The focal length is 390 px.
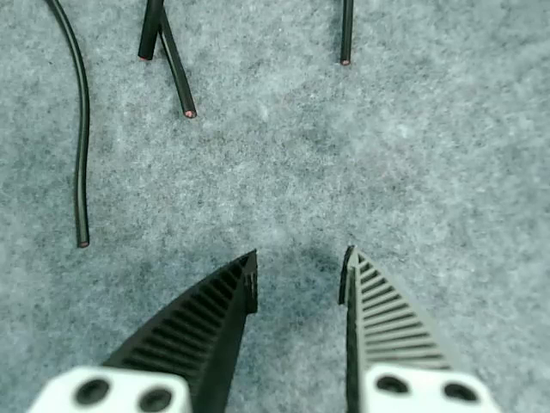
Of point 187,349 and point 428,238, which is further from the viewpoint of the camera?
point 428,238

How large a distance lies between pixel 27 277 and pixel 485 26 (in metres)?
0.184

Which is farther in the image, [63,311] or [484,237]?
[63,311]

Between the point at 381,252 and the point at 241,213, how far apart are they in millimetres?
49

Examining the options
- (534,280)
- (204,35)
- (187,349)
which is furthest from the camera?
(204,35)

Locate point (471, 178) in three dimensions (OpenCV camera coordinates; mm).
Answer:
(63, -9, 125)

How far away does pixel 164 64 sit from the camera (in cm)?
14.4

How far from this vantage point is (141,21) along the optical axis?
0.147 metres

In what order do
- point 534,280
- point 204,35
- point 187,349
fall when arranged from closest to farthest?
point 187,349
point 534,280
point 204,35

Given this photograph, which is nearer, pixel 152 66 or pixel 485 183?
pixel 485 183

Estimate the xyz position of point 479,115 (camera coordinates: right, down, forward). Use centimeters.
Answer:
(6.6, -2.9, 12.5)

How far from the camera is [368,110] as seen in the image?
5.16 inches

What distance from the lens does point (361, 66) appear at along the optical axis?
132mm

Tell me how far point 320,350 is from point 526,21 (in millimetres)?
126

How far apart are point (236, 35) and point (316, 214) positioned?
2.77 inches

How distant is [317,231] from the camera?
131 mm

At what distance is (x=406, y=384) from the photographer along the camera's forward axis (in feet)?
0.227

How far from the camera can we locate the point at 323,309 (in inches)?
5.09

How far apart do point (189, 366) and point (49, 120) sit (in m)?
0.118

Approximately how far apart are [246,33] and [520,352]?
13.8cm

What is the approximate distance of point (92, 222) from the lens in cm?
14.4

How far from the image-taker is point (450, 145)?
0.414 ft

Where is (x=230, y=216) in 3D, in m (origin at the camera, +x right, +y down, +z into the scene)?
(-0.015, 0.003, 0.136)
